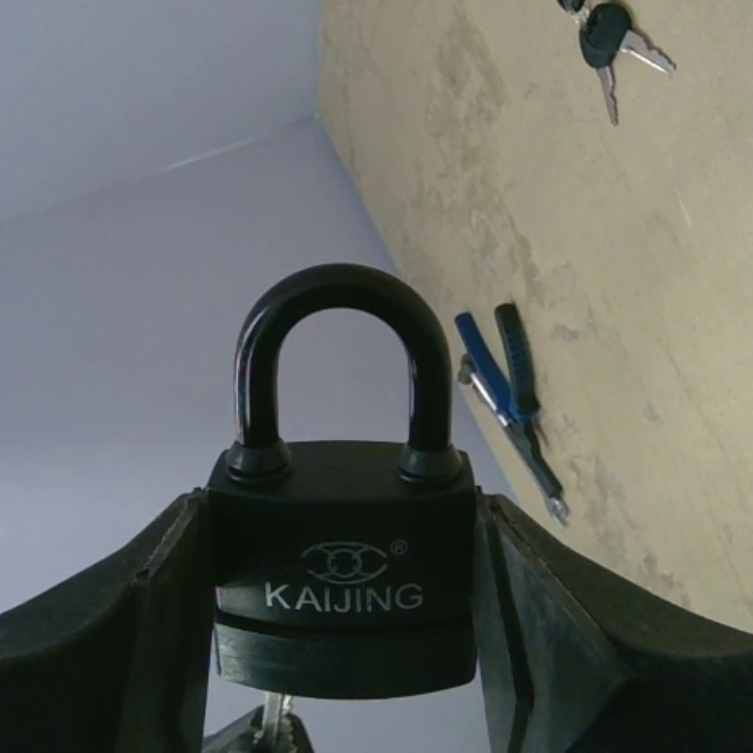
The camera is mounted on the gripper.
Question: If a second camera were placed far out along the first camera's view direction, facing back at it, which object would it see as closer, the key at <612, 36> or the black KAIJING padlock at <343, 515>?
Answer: The key.

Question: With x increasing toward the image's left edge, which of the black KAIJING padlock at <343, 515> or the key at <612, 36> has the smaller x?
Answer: The key.

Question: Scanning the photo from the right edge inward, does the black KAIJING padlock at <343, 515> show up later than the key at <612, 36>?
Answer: Yes.

